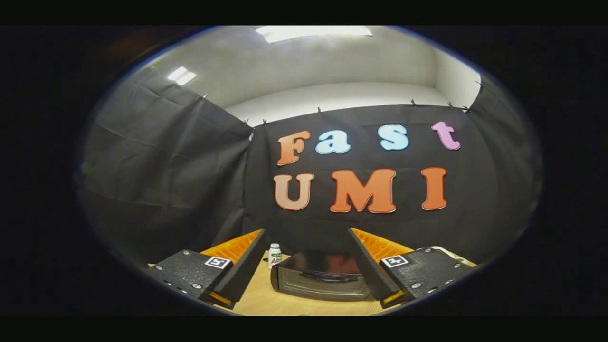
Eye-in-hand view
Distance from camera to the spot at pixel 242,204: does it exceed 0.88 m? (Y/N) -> Y
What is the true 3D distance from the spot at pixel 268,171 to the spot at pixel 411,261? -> 1.127 m
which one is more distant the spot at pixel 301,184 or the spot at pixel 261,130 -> the spot at pixel 261,130
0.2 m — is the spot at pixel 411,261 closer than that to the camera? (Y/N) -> Y
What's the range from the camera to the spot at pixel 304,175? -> 0.967 m
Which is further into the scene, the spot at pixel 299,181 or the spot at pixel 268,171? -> the spot at pixel 268,171
